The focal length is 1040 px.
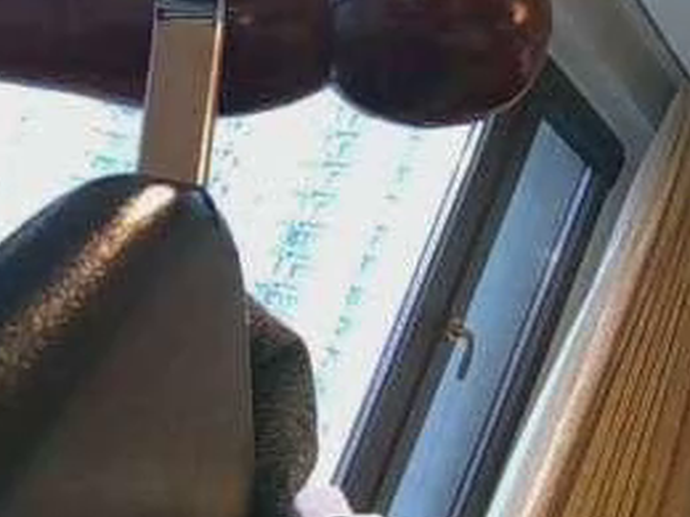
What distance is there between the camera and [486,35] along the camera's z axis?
0.456 ft

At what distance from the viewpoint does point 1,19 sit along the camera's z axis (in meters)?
0.151

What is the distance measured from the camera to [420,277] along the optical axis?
7.168 feet

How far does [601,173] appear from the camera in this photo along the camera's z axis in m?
2.573

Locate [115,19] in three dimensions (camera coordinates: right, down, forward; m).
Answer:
(-0.033, -0.034, 0.145)

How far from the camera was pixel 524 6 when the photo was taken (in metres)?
0.141

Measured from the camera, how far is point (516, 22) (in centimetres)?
14.0

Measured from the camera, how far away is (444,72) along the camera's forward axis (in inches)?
5.50

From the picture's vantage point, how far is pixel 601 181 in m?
2.573

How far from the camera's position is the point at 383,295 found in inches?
84.71
